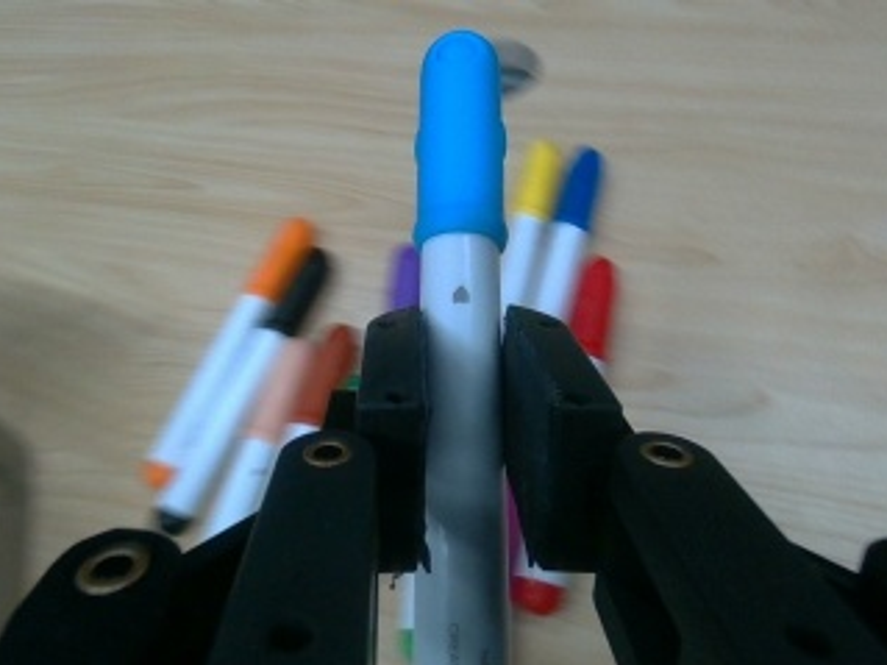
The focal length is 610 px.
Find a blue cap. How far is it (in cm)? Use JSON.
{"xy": [462, 132], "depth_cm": 12.2}
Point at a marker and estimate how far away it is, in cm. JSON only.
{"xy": [279, 268], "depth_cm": 27.3}
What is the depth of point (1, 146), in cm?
39.2
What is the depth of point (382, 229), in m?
0.292
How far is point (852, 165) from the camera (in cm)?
25.7
